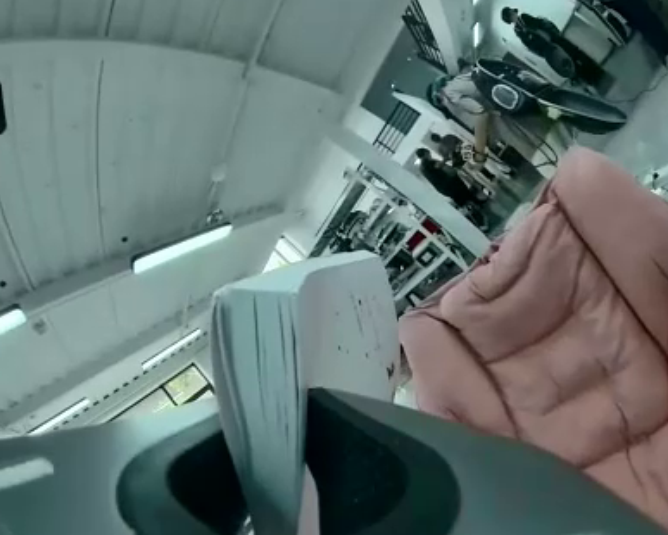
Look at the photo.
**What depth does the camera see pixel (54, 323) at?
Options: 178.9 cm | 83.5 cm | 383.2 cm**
178.9 cm

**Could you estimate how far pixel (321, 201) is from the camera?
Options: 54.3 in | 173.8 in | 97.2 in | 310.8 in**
173.8 in

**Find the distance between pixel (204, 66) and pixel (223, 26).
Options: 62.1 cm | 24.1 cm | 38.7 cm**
38.7 cm

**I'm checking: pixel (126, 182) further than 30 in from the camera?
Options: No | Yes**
Yes

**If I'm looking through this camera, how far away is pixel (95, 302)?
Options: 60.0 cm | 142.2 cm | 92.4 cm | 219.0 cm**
219.0 cm

